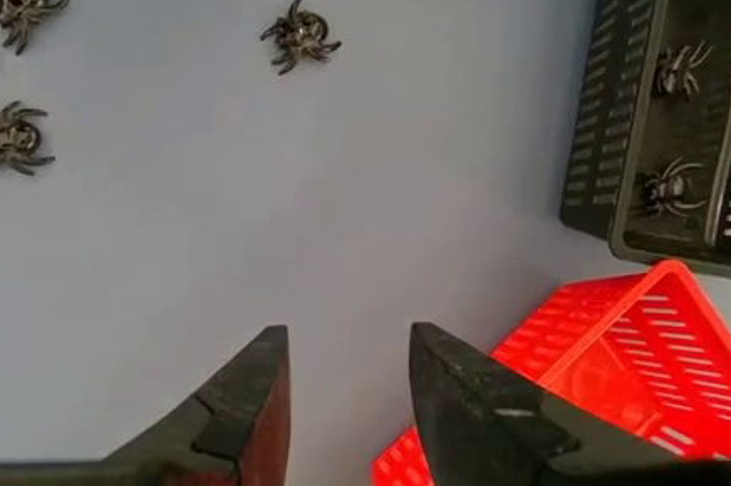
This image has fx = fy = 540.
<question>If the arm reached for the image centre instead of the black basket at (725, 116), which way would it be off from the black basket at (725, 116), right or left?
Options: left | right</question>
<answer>left</answer>
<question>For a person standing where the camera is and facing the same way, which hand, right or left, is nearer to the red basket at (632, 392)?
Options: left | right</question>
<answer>right</answer>
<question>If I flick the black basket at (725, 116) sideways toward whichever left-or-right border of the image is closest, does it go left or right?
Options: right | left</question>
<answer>right</answer>
